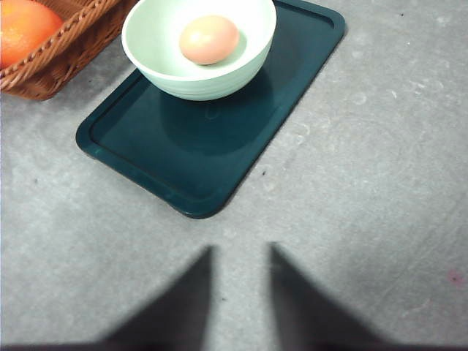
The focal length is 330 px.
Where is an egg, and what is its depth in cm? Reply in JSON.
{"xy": [208, 40], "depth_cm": 30.0}
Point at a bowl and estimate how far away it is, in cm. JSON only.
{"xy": [155, 23], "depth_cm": 31.5}
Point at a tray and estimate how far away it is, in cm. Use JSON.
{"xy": [189, 151], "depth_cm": 29.6}
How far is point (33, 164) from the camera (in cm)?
30.9
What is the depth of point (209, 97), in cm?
28.5
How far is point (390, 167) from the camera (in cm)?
27.6
